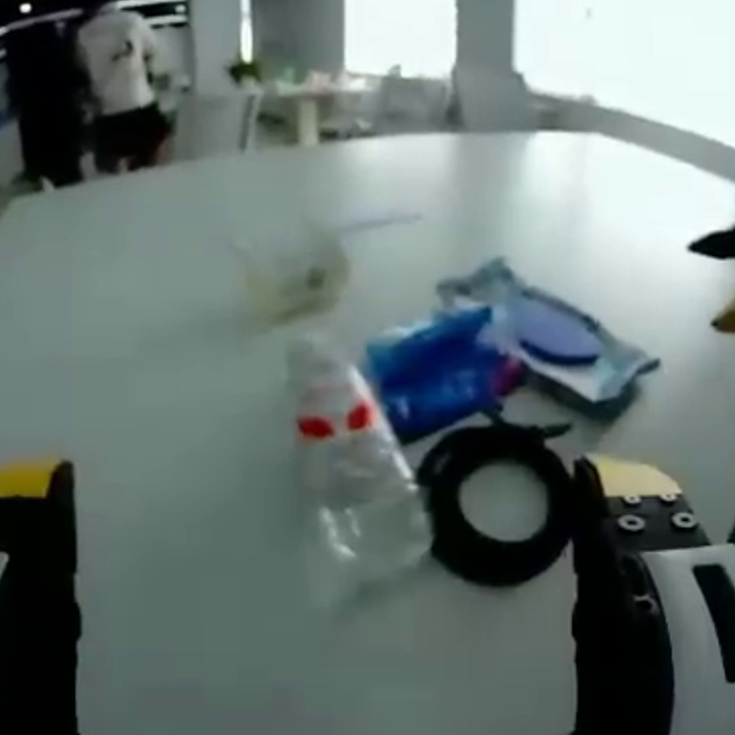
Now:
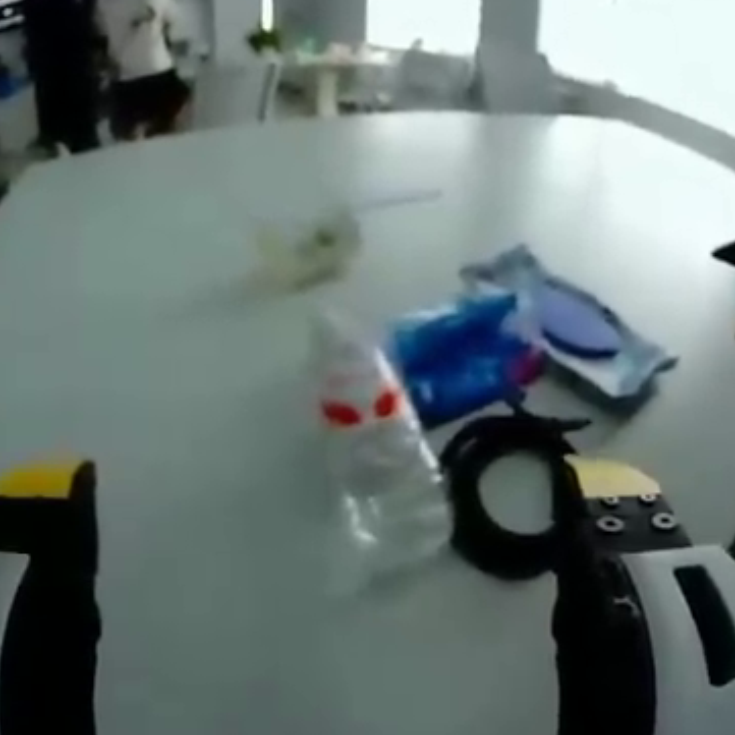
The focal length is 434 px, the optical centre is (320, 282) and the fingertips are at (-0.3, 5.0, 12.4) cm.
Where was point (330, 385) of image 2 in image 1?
[305, 401]
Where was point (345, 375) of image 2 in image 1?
[319, 390]
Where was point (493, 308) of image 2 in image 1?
[469, 321]
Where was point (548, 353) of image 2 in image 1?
[526, 362]
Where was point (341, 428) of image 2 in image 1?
[314, 441]
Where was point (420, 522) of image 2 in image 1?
[398, 532]
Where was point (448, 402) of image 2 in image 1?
[426, 416]
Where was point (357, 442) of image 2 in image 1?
[332, 457]
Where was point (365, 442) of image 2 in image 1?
[340, 456]
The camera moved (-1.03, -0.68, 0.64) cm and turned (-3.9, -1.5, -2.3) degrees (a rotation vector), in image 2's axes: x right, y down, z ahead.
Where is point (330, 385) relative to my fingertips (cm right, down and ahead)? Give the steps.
In image 1: (305, 401)
Lens distortion: small
With the camera's turn undone = (305, 401) rotated by (3.9, 1.5, 2.3) degrees = (312, 369)
Shift in x = 312 − 330 = -18 px
Pixels from centre = 312 − 320 = -8 px
Depth = (focal length × move right − pixels from centre × move ahead) / shift = (434 × (-1.03) − (-8) × 0.64) / (-18) = (-447.02 − (-5.12)) / (-18) = -441.9 / (-18) = 24.5 cm
Right of the camera ≈ 0.6 cm
Down from the camera ≈ 6.0 cm
From the fingertips = (right, down, depth) − fingertips = (0.6, 6.0, 24.5) − (-0.3, 5.0, 12.4) = (0.9, 1.0, 12.1) cm
Between the fingers? no
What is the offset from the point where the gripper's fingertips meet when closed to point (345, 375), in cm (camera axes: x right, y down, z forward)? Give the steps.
In image 1: (319, 390)
Lens distortion: too large to triangulate
Depth by eye ≈ 24.5 cm
Right of the camera ≈ 1.4 cm
Down from the camera ≈ 5.4 cm
From the fingertips = (right, down, depth) − fingertips = (1.4, 5.4, 24.5) − (-0.3, 5.0, 12.4) = (1.7, 0.4, 12.1) cm
Between the fingers? no
